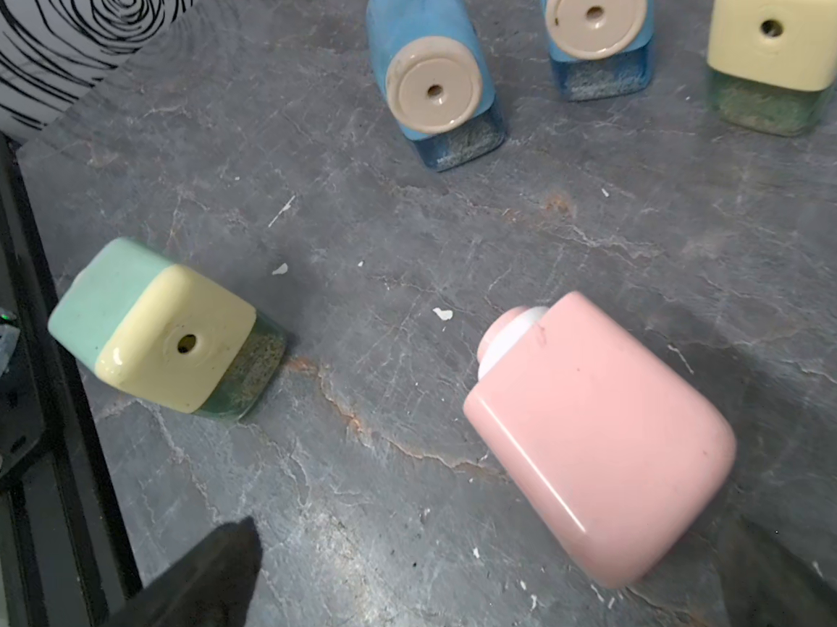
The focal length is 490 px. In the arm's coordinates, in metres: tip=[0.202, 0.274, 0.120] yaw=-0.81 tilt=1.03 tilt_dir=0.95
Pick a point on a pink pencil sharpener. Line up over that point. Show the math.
Pink pencil sharpener: pixel (599, 438)
Where the gripper would land: (577, 563)
Offset right in the image ≈ 0.019 m
Offset up in the image ≈ 0.026 m
Image right, in the arm's axes = (cos(yaw), sin(yaw)) = (cos(-0.81), sin(-0.81)) = (0.689, -0.724)
Image up, in the arm's axes = (-sin(yaw), cos(yaw)) = (0.724, 0.689)
Move = offset right × image right + offset up × image up = 0.019 × (0.689, -0.724) + 0.026 × (0.724, 0.689) = (0.032, 0.004) m
Goal = tip + move = (0.202, 0.274) + (0.032, 0.004) = (0.234, 0.278) m
Length of the move = √(0.032² + 0.004²) = 0.032 m
Lined up to begin with (within 0.02 m)? 0.032 ≥ 0.02, so no
